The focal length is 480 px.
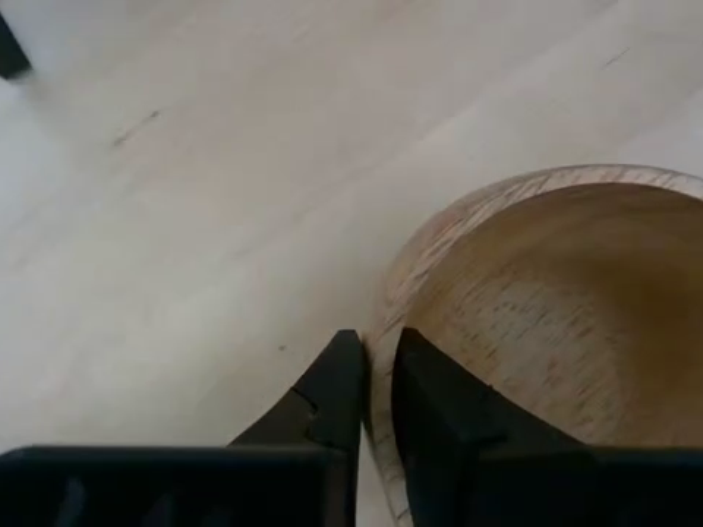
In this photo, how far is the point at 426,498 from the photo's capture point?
0.211 ft

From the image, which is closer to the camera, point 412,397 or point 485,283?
point 412,397

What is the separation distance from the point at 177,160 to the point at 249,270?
51mm

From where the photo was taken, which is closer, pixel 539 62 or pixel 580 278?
pixel 580 278

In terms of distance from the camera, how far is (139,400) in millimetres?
173

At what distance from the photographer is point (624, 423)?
13.3 centimetres

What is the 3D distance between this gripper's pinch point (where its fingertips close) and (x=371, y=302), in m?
0.073

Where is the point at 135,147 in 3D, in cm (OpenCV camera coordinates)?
(-8.4, -4.5, 17.9)

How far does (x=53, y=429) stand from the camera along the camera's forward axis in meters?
0.169

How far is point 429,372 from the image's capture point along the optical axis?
0.081 metres

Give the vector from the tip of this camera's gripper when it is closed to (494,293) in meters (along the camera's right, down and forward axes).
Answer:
(0.036, -0.012, 0.022)

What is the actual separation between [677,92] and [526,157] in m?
0.068

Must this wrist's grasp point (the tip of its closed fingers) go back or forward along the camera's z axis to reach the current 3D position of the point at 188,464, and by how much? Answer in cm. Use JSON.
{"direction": "back", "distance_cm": 7.7}

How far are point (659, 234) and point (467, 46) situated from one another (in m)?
0.114

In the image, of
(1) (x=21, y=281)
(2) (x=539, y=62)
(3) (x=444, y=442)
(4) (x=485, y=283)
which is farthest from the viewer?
(2) (x=539, y=62)

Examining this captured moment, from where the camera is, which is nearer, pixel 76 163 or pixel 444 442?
pixel 444 442

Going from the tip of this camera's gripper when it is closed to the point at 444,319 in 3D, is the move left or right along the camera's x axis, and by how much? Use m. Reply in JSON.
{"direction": "right", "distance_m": 0.023}

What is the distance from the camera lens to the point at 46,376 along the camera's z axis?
0.170 meters

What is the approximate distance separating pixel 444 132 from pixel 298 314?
0.092 meters

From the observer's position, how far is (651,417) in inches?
5.18

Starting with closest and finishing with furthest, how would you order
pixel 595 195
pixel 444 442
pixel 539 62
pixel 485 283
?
pixel 444 442 < pixel 595 195 < pixel 485 283 < pixel 539 62

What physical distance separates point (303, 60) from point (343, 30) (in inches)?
0.80

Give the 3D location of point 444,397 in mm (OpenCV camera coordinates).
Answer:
(14, 20, 71)

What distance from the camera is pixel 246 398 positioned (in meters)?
0.177

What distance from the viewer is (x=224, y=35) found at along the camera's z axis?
18.6 centimetres

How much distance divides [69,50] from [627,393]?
227mm

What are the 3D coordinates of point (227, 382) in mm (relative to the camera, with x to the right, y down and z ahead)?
(-47, 45, 176)
